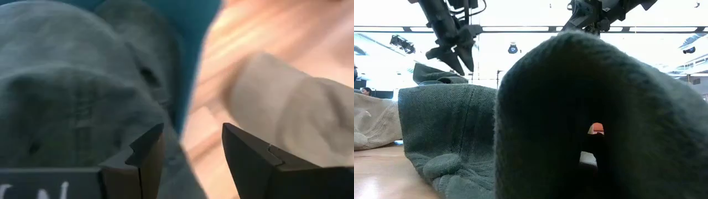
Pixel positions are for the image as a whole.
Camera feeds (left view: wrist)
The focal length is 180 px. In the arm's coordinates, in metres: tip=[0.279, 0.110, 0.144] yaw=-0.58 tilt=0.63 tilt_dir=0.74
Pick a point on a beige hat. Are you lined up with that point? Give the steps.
Beige hat: pixel (293, 110)
Going straight down, the gripper lands at: (166, 141)
Error right in the picture: about 0.164 m
Error up in the picture: about 0.038 m
Picture right, in the arm's axes = (cos(yaw), sin(yaw)) = (cos(-0.58), sin(-0.58)) = (0.836, -0.548)
Picture up, in the arm's axes = (-sin(yaw), cos(yaw)) = (0.548, 0.836)
Move = error right * picture right + error up * picture up = 0.164 * (0.836, -0.548) + 0.038 * (0.548, 0.836) = (0.158, -0.058) m
Goal = tip + move = (0.279, 0.110) + (0.158, -0.058) = (0.437, 0.052) m
Distance to move = sqrt(0.158^2 + (-0.058)^2) = 0.168 m
Lined up (within 0.02 m)? 0.168 >= 0.02, so no
